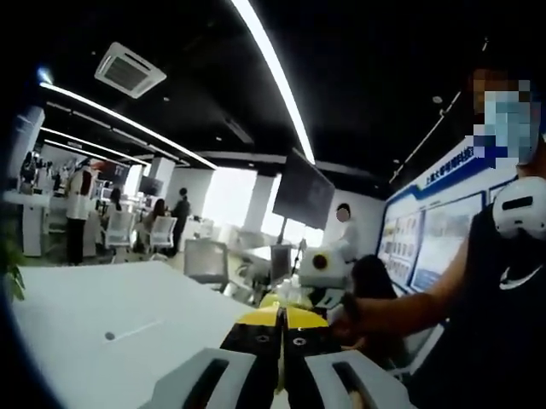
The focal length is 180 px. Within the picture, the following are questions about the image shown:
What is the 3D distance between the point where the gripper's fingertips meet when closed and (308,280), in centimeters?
13.6

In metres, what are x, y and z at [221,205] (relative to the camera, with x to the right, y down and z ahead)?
(-1.877, -0.525, 5.308)

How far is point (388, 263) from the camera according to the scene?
2.860m

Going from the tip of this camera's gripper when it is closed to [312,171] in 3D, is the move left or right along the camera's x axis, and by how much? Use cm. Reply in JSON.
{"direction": "right", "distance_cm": 18.0}

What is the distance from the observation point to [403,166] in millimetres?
2819

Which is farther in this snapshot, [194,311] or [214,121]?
[214,121]

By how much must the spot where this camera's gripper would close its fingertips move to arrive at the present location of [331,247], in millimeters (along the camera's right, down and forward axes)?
(72, -15, 127)

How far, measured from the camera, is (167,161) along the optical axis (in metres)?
5.067

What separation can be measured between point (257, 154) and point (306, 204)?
3700mm

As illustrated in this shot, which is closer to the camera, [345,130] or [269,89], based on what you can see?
[269,89]

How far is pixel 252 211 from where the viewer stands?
5.127m

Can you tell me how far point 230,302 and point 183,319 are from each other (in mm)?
326

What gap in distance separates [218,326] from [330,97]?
252.0cm

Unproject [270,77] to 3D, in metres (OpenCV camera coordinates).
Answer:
(-0.145, -1.799, 1.683)

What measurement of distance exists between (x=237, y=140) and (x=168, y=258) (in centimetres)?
297.1

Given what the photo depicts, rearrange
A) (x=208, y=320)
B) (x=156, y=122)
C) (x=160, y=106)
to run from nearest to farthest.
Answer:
(x=208, y=320) → (x=160, y=106) → (x=156, y=122)

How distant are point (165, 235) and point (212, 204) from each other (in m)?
2.867

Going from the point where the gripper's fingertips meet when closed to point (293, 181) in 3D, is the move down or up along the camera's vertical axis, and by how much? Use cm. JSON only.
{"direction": "up", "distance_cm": 25.9}

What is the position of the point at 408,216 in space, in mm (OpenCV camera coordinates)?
(2131, -118, 2532)

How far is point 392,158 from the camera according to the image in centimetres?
283.6

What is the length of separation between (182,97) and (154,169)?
3.870m

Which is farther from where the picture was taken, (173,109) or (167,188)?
(167,188)

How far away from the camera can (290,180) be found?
88.2 cm

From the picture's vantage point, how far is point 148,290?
2.152 ft

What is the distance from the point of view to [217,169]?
5.482 m

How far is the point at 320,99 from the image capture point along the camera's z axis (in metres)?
1.930

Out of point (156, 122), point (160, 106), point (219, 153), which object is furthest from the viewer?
point (219, 153)
